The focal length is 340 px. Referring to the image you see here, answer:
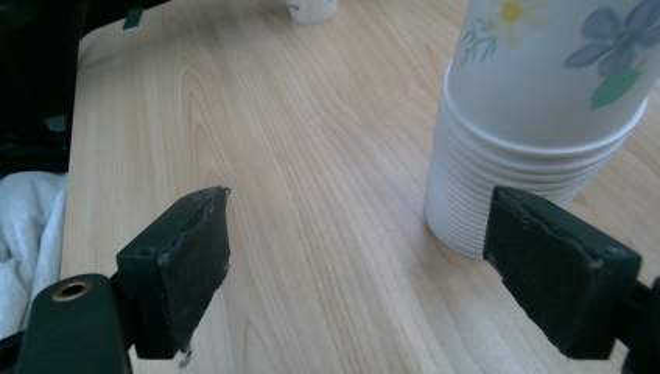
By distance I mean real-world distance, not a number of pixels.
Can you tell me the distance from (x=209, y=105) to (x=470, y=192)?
0.259 metres

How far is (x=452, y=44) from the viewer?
0.315 metres

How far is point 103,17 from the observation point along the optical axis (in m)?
0.446

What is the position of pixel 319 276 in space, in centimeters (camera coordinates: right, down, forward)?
(-0.6, 5.7, 21.6)

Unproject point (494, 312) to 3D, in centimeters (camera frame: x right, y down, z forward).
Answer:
(9.2, 7.0, 18.8)

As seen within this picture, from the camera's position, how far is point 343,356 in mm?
189

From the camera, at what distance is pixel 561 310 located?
68mm

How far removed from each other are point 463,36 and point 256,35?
0.306 m

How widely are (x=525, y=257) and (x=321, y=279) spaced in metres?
0.152

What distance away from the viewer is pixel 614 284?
61 mm

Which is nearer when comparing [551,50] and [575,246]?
[575,246]

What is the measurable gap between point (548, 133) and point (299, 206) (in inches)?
6.58

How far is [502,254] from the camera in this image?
3.40 inches

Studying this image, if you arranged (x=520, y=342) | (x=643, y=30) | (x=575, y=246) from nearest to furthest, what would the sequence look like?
(x=575, y=246) → (x=643, y=30) → (x=520, y=342)

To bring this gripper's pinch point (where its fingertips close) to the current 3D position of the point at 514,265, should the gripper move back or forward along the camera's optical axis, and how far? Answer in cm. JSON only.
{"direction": "back", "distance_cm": 3.1}

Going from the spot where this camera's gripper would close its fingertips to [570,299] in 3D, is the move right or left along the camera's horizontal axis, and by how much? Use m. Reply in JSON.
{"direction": "right", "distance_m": 0.039}

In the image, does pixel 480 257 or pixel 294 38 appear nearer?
pixel 480 257

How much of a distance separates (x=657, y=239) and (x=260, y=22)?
15.57 inches

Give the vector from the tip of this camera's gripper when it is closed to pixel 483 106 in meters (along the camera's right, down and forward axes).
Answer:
(0.046, -0.035, 0.008)

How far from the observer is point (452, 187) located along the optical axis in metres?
0.166

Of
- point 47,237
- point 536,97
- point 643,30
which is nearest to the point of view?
point 643,30

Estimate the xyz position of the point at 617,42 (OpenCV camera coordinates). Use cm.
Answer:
(7.5, -3.8, 8.8)

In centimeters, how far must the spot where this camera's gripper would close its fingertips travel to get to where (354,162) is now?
14.9

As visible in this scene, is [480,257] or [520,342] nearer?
[520,342]

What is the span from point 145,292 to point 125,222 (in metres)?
0.237

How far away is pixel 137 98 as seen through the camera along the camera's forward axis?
0.348m

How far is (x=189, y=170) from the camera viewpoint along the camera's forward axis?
283 mm
